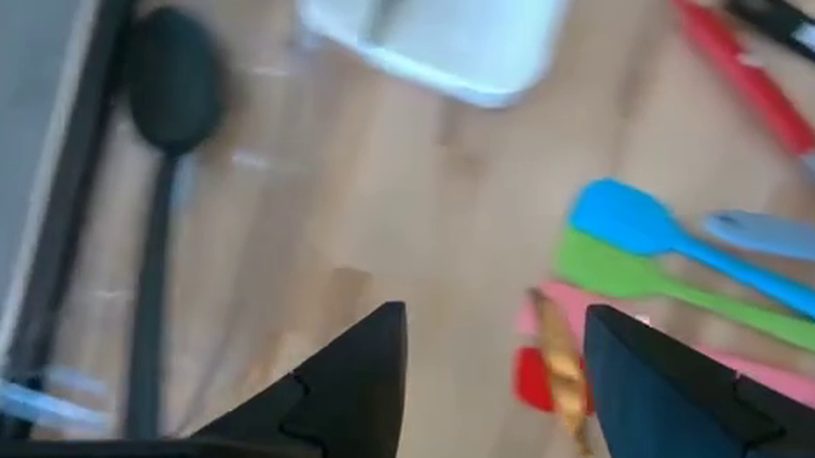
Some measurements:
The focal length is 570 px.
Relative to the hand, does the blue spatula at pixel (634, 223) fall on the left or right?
right
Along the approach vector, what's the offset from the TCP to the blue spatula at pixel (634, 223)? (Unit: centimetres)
24.5
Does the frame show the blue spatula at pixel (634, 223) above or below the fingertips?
above
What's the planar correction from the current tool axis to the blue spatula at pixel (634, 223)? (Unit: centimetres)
right 11.0, down 6.6
